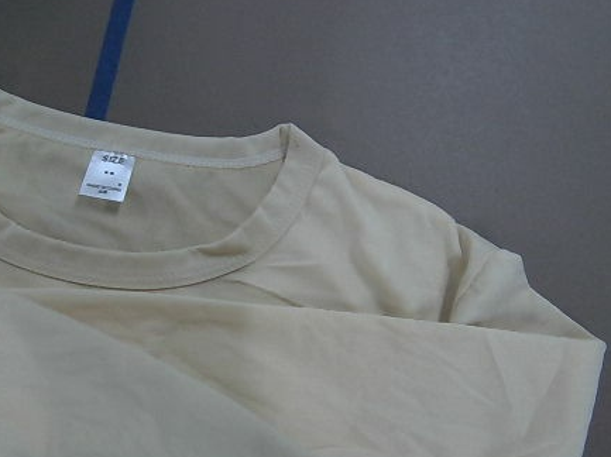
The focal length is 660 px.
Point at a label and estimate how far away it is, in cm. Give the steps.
Pixel: (107, 172)
Opposite edges: (100, 198), (114, 151)
Size in the image = sqrt((114 - 100)^2 + (198 - 151)^2) = 49 px
Physical size: about 2.5 cm
Depth = focal length * physical size / size in the image = 660 * 2.5 / 49 = 33.7 cm
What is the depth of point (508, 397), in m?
0.320
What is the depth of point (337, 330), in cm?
31.7
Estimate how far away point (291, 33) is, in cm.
34.7
